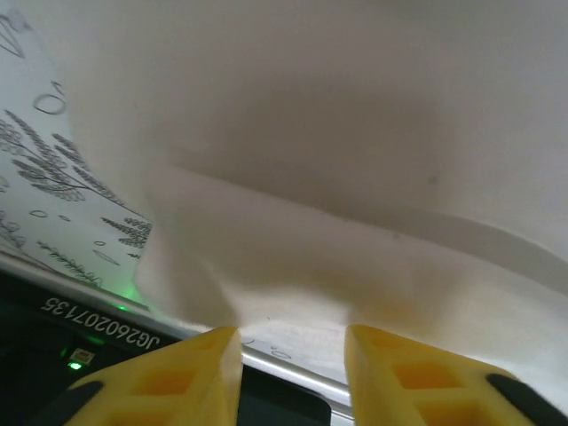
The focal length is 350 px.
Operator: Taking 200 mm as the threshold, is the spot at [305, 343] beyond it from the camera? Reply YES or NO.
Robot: NO
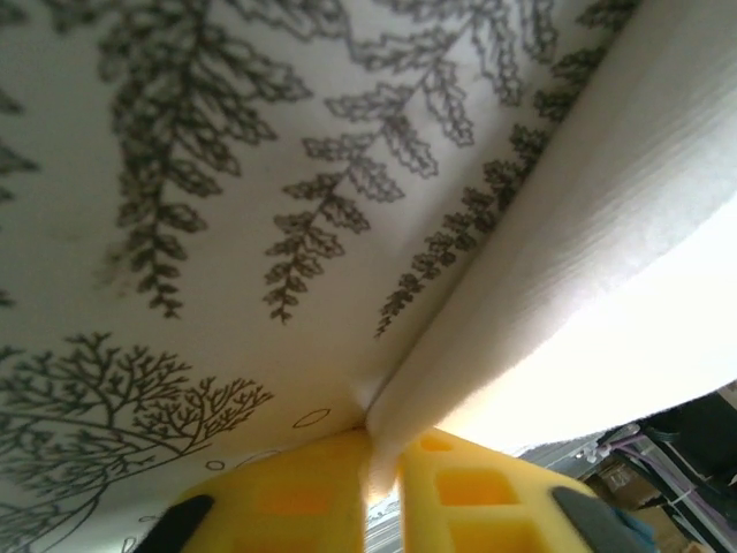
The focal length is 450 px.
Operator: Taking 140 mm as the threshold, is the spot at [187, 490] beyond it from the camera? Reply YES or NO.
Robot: NO
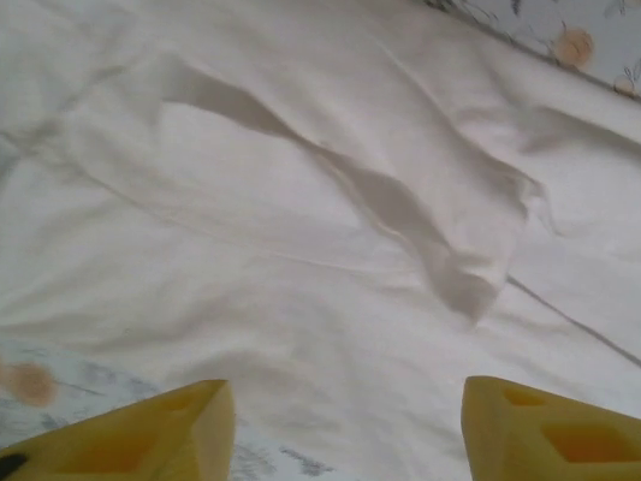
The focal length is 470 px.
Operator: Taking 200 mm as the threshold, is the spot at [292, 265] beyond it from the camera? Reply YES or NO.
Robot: YES
